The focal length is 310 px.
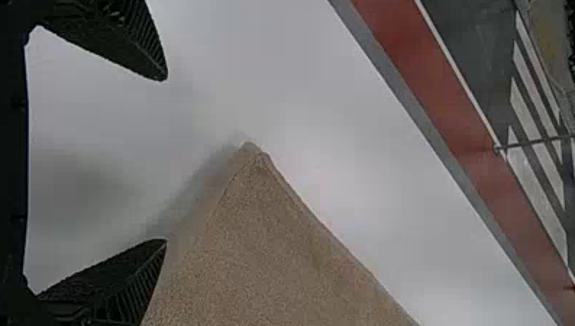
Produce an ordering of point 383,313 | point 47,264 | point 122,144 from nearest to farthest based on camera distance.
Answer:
point 47,264
point 122,144
point 383,313

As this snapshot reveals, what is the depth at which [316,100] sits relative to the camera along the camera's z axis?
0.34 m

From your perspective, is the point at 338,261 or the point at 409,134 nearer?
the point at 338,261

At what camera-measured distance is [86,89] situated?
7.89 inches

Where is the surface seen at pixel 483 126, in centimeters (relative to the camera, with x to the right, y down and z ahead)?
(194.9, -36.1, 307.7)

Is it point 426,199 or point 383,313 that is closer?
point 383,313

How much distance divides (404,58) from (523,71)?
355.5 centimetres

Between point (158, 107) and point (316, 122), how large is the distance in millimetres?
161

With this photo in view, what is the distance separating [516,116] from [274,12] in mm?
4626

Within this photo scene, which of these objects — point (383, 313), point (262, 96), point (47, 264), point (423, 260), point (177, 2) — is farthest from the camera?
point (423, 260)

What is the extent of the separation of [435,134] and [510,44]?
328.7 cm

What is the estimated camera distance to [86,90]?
20.0 cm

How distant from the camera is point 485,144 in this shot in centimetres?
305.3

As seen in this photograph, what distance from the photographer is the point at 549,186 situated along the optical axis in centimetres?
436.6

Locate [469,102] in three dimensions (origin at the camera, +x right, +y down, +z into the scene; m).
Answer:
(1.747, -0.582, 2.955)

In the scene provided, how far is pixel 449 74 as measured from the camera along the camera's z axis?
2.76 m

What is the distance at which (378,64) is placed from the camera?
6.564 ft

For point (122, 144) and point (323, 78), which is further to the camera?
point (323, 78)

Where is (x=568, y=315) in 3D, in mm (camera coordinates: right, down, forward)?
(3566, 1933, 3930)

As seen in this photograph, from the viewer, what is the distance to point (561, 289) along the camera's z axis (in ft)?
12.83

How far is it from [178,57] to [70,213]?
5.30 inches

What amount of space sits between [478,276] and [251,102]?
1.603ft

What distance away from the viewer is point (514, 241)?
10.358ft
